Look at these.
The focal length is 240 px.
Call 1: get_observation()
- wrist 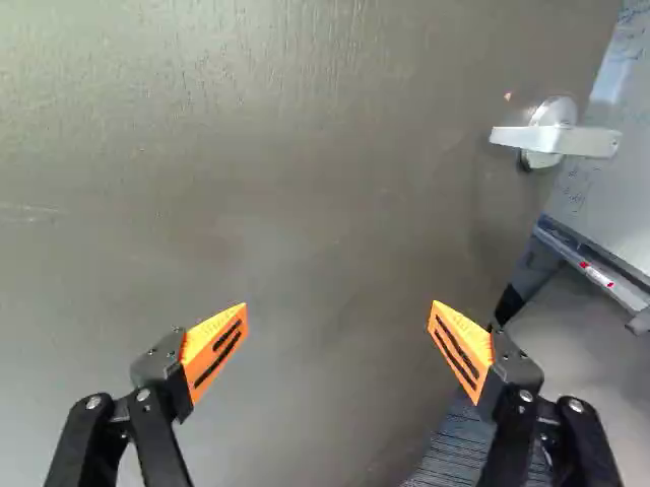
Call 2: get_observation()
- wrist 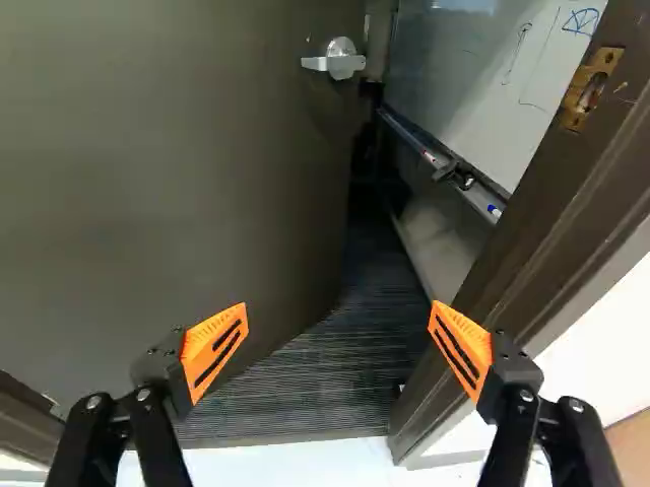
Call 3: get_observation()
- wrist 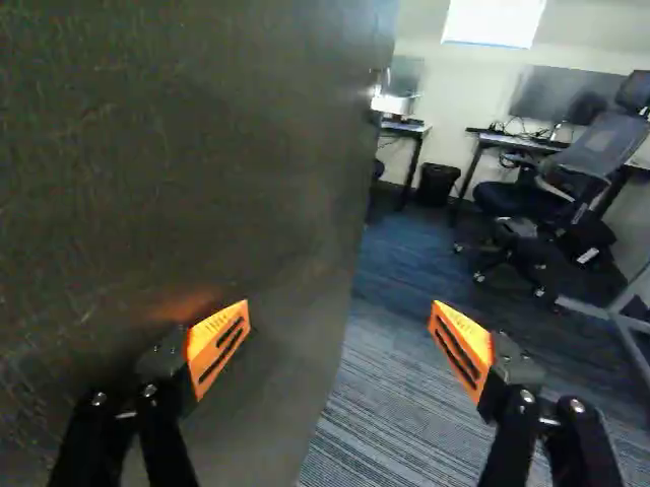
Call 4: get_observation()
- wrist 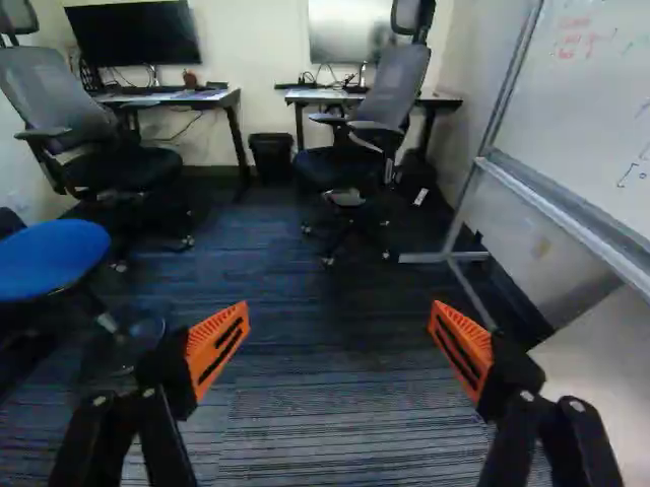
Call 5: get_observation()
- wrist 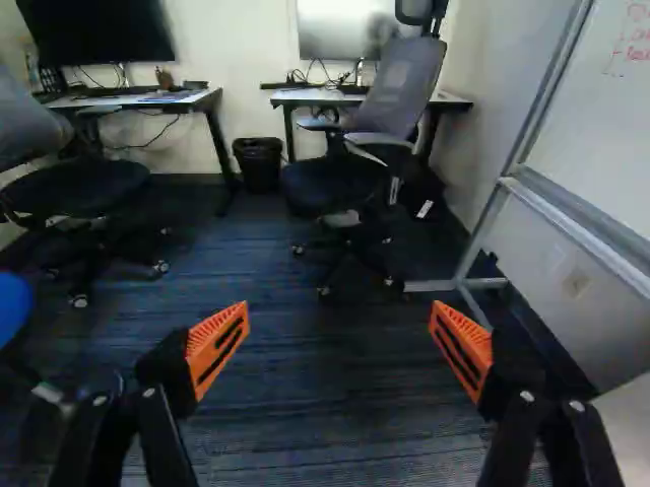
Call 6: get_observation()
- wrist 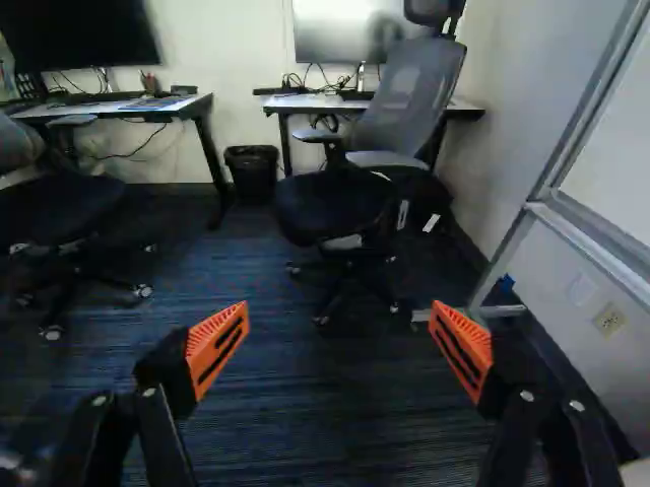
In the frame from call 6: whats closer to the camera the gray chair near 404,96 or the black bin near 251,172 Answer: gray chair
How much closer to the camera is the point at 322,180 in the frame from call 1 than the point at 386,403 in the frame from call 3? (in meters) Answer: 0.737
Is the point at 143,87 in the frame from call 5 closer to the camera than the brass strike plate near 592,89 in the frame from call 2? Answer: No
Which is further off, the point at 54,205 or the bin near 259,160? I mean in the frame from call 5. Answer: bin near 259,160
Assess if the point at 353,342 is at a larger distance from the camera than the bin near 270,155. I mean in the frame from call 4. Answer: No
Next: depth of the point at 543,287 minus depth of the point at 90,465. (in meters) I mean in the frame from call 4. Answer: 1.029
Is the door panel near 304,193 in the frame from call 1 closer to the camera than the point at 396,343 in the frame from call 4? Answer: Yes
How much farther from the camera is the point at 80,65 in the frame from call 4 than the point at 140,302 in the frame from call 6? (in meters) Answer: 0.533
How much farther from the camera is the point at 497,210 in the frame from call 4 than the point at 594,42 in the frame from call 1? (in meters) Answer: 1.142
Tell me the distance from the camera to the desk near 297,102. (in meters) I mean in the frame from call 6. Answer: 1.364
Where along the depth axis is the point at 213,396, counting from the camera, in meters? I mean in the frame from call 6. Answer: 0.918
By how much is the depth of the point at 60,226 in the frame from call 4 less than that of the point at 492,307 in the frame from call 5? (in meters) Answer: 0.494
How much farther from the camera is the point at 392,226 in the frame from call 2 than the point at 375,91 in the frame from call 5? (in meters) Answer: 0.758
